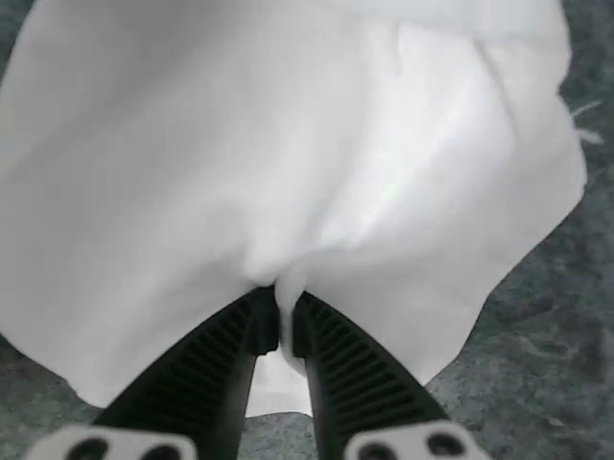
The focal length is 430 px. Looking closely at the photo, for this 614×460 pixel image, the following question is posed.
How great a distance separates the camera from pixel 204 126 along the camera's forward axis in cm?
11.6

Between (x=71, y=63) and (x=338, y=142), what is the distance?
2.75 inches

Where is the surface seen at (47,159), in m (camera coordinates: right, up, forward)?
(-0.073, 0.019, 0.118)

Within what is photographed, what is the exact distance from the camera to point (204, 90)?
11.3cm

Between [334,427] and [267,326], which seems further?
[267,326]

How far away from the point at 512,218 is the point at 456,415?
0.075 metres

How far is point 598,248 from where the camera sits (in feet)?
0.425

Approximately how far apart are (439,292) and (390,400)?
0.050 meters

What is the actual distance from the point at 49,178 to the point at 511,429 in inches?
6.80

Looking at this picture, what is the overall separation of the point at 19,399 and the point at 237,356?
0.095 m

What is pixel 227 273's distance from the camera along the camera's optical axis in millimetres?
131

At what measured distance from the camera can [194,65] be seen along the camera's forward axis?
0.362ft

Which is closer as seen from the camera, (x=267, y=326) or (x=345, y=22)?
(x=345, y=22)

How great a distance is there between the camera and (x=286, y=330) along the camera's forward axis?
0.138 m

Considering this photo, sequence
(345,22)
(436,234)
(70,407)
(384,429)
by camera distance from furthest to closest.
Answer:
(70,407), (436,234), (345,22), (384,429)

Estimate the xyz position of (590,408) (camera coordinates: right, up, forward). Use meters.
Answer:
(0.098, -0.064, 0.154)

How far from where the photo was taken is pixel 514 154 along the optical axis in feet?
0.390

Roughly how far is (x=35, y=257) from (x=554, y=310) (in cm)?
15.9

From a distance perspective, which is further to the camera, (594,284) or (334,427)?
(594,284)

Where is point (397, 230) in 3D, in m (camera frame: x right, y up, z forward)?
(0.024, 0.000, 0.126)

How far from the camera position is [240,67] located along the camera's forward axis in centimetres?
11.1

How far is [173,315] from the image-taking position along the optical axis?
136 millimetres

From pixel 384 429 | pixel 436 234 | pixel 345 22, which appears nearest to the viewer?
pixel 384 429
